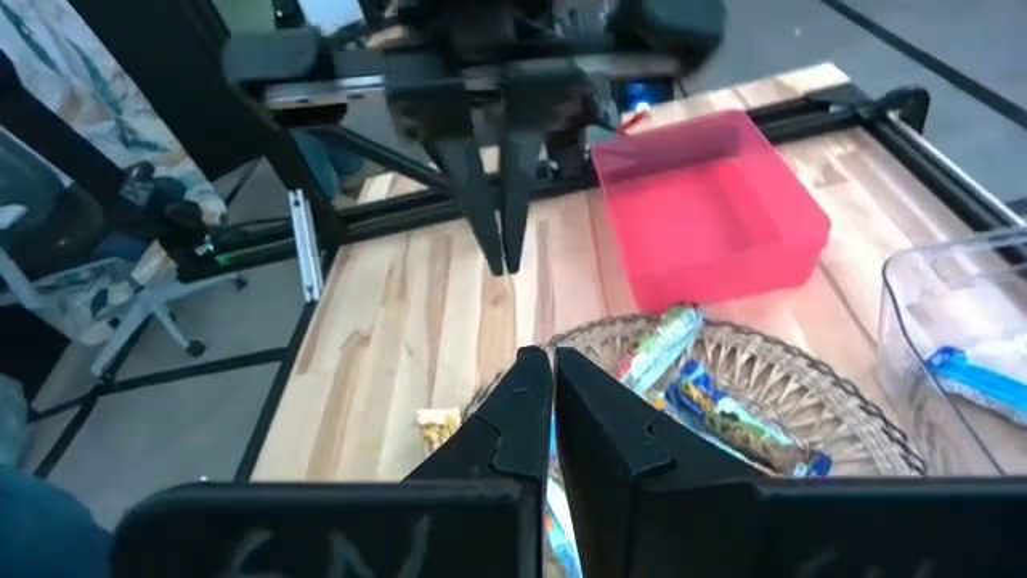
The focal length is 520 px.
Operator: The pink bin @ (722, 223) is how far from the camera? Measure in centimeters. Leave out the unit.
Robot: 59.0
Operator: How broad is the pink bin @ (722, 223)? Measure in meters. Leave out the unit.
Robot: 0.203
